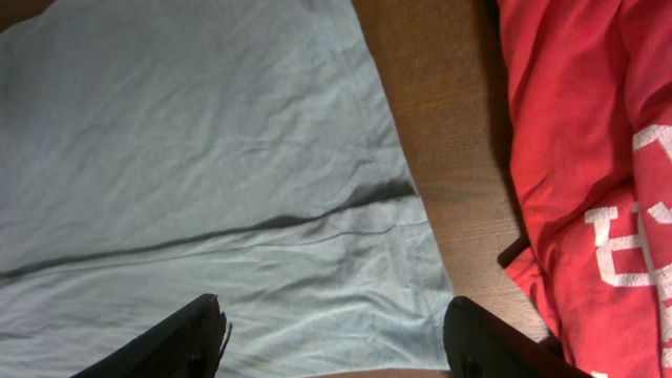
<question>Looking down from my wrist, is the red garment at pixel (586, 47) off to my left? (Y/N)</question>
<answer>N</answer>
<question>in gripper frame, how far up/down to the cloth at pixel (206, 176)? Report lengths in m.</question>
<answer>down: 0.031</answer>
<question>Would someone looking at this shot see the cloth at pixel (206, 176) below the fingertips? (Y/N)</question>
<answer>N</answer>
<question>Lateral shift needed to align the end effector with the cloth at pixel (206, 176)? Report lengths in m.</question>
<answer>left: 0.100</answer>
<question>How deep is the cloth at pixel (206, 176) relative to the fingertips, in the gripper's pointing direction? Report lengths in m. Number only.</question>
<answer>0.173</answer>
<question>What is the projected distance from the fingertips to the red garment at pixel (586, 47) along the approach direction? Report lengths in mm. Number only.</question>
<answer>123</answer>
